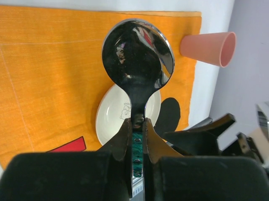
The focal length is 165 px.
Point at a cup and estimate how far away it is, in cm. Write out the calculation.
Pixel: (208, 47)
Opposite edges: (179, 49), (234, 49)
Size in the image = 234 - 179 = 55 px
True size ≈ 14.3 cm
Distance = focal length * true size / size in the image = 165 * 14.3 / 55 = 42.9 cm
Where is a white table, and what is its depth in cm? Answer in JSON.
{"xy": [214, 17], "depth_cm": 55.7}
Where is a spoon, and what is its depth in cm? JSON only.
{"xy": [138, 55], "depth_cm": 11.4}
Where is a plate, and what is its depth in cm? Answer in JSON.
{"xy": [111, 115], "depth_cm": 38.0}
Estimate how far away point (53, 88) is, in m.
0.28
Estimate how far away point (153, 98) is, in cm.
44.4
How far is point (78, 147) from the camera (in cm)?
34.6
